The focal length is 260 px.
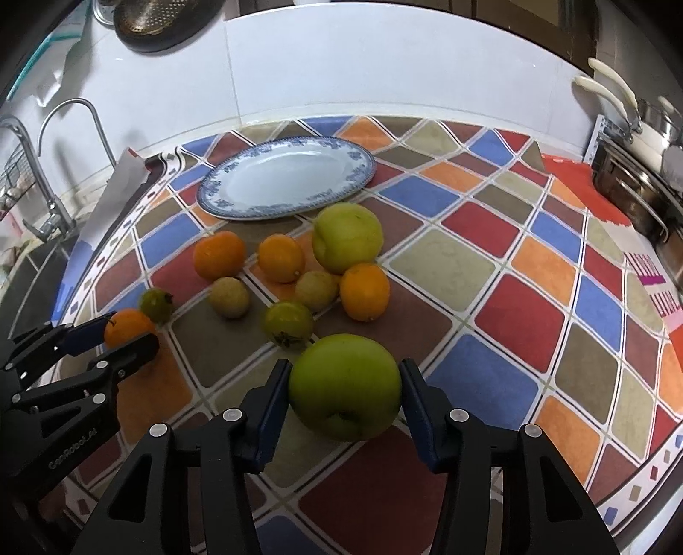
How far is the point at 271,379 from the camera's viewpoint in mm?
96

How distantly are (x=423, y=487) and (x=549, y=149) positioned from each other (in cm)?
60.2

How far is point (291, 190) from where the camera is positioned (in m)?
0.267

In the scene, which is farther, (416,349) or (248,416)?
(416,349)

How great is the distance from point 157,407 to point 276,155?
340mm

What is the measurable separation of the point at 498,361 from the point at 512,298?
0.192ft

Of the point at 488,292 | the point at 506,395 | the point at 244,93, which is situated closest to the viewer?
the point at 506,395

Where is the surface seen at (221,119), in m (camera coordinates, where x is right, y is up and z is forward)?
(-0.211, 0.296, 0.339)

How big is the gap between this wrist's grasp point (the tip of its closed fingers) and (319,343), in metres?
0.032

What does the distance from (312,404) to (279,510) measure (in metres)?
0.071

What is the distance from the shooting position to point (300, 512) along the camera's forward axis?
0.096 m

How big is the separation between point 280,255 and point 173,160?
0.386 metres

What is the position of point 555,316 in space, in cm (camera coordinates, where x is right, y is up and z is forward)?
(16.8, -1.8, 16.1)

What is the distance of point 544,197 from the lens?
274mm

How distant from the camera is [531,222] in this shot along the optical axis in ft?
0.770

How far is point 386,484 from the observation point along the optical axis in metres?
0.105

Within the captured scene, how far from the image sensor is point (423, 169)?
0.300 m

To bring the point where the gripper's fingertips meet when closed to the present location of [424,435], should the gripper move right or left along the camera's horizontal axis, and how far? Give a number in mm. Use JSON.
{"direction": "right", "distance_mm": 24}

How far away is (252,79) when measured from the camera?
0.291 metres

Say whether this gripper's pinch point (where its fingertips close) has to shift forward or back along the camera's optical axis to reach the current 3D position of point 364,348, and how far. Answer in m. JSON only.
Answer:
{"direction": "back", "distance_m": 0.030}

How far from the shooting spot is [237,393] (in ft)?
0.451

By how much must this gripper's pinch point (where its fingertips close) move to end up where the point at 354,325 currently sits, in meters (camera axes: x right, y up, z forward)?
(0.005, 0.016, 0.036)

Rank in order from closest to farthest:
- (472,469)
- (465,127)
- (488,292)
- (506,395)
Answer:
(472,469) < (506,395) < (488,292) < (465,127)

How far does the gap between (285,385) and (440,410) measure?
0.059 metres

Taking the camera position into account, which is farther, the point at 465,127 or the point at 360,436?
the point at 465,127

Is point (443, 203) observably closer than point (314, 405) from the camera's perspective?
No

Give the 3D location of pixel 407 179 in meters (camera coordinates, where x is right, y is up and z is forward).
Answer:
(0.072, 0.133, 0.281)
